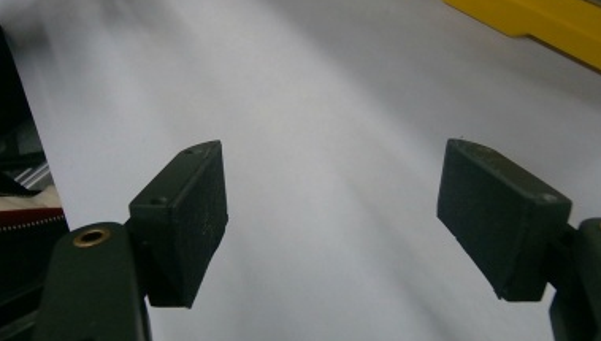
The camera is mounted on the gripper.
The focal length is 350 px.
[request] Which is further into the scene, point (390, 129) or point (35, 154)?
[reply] point (35, 154)
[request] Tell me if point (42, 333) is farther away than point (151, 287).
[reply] no
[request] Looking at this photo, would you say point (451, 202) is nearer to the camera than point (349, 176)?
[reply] yes
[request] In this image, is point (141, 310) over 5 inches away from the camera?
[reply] no
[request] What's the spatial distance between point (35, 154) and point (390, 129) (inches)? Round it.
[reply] 55 inches
